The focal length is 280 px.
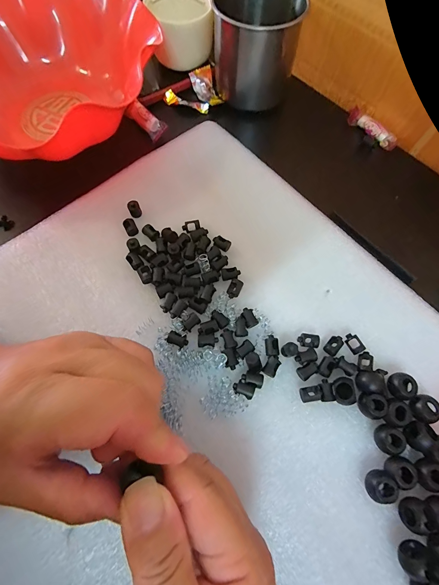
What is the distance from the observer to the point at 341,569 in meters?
0.170

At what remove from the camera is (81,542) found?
0.559 feet

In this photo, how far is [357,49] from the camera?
0.894ft

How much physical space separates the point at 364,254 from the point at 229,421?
0.554 ft

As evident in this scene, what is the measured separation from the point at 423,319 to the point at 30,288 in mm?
306

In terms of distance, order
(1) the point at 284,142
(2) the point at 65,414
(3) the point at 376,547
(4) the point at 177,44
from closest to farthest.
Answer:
(2) the point at 65,414 < (3) the point at 376,547 < (4) the point at 177,44 < (1) the point at 284,142

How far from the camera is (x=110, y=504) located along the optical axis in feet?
0.392

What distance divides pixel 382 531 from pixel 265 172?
0.281m

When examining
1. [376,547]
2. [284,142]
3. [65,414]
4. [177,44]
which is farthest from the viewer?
[284,142]

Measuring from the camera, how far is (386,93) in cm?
28.0

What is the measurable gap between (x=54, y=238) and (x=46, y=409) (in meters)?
0.181

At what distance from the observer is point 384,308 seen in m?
0.223

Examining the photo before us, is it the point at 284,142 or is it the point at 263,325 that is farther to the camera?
the point at 284,142

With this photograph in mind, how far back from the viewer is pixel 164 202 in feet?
0.820

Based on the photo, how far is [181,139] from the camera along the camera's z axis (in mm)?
278

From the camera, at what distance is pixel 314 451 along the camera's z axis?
191 mm

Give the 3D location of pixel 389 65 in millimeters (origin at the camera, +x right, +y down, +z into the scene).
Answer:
(158, -211, 265)

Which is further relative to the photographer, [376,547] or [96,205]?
[96,205]

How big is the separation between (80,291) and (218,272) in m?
0.109

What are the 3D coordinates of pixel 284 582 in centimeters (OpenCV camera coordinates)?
(3.8, 17.0, 16.6)

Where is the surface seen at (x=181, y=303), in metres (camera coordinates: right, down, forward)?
(-0.028, 0.008, 0.213)

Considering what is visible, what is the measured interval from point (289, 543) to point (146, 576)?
10.8cm
